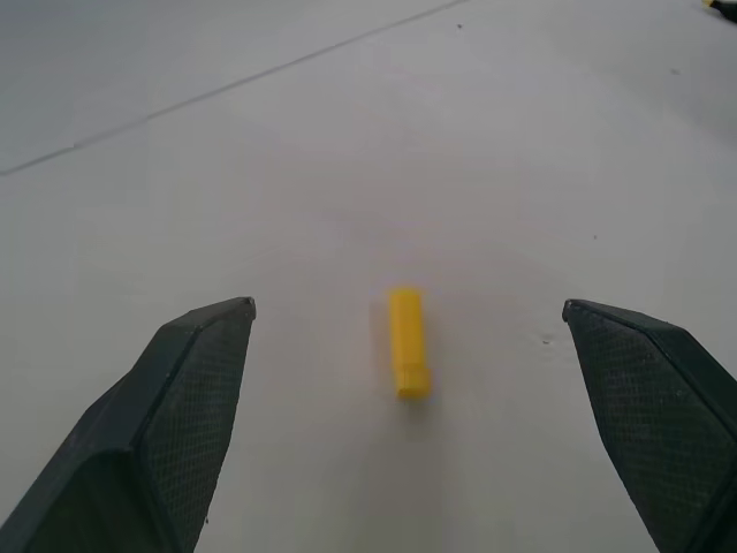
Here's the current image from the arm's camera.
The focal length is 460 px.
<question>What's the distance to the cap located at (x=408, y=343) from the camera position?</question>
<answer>about 134 mm</answer>
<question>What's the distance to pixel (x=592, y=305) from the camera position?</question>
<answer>about 91 mm</answer>
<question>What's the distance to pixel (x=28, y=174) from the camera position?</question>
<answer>about 184 mm</answer>
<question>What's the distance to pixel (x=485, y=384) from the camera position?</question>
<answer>about 133 mm</answer>
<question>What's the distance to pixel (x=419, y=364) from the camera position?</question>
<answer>about 132 mm</answer>
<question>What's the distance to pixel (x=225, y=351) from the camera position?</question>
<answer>about 83 mm</answer>
